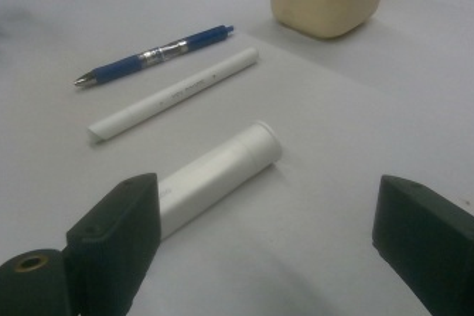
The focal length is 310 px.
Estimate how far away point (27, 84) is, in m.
0.254
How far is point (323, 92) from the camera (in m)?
0.231
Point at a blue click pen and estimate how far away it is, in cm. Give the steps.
Location: (159, 54)
Endpoints: (76, 84), (232, 29)
Size in the image = √((232 − 76)² + (84 − 29)²) = 165 px
Real size ≈ 14.6 cm
Depth = focal length × real size ÷ size in the image = 310 × 14.6 ÷ 165 = 27.4 cm
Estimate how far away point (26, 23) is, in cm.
33.0
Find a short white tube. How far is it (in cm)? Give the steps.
Location: (191, 189)
Endpoints: (198, 158), (224, 194)
Size in the image = √((224 − 198)² + (194 − 158)²) = 44 px
Real size ≈ 2.3 cm
Depth = focal length × real size ÷ size in the image = 310 × 2.3 ÷ 44 = 16.2 cm
